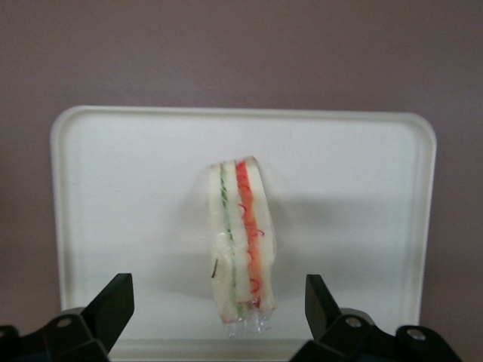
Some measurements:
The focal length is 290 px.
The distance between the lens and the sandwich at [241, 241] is 237 millimetres.
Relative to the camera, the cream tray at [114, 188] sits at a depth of 297 millimetres.
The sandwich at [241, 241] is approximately 55 millimetres in width.
